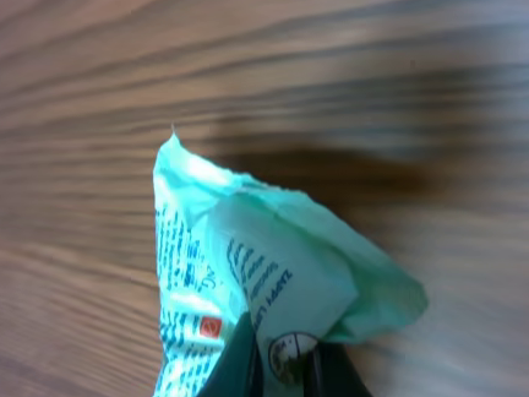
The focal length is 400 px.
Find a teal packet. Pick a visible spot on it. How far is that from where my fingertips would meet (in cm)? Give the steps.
Where the fingertips would meet: at (283, 336), depth ≈ 9.5 cm
Teal packet: at (261, 254), depth ≈ 8.9 cm
Ahead = object depth − fingertip depth = 8.9 − 9.5 = -0.6 cm
Right of the fingertips ≈ -0.5 cm
Down from the fingertips ≈ -2.1 cm
Straight-line distance = √(ahead² + right² + down²) = √((-0.6)² + (-0.5)² + (-2.1)²) = 2.2 cm
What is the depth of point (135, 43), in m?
0.14
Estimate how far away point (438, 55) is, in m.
0.11
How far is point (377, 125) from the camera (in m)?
0.12
